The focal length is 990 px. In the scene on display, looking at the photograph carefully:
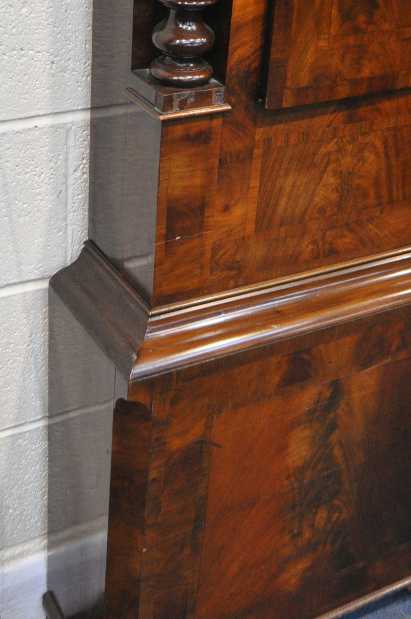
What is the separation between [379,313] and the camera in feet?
4.35

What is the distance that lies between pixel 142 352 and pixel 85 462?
30 centimetres

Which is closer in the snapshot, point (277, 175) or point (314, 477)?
point (277, 175)

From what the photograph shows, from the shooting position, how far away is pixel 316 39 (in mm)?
1096

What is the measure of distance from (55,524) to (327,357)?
52cm

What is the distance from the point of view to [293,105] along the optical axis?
113 cm

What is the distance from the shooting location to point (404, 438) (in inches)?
59.5

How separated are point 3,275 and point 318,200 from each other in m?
0.42

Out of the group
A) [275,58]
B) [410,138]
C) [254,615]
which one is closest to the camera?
[275,58]

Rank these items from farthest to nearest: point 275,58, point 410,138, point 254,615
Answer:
point 254,615
point 410,138
point 275,58

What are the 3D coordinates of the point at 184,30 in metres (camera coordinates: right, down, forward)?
(-0.02, -0.29, 1.02)

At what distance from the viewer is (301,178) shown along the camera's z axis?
1.20m

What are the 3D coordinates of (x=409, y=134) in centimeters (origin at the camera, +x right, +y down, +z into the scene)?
(27, -23, 127)

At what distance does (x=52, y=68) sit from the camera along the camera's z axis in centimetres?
119

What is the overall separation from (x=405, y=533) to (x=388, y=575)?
8cm

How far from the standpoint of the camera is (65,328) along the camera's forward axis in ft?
4.38

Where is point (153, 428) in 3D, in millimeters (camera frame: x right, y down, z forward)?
(-62, 142, 1207)

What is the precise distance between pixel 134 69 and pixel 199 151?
0.12 metres

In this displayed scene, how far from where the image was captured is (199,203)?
1123mm

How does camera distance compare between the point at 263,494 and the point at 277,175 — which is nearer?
the point at 277,175

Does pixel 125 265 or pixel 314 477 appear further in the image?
pixel 314 477

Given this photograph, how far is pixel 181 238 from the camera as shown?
114 cm

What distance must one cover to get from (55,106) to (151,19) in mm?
198
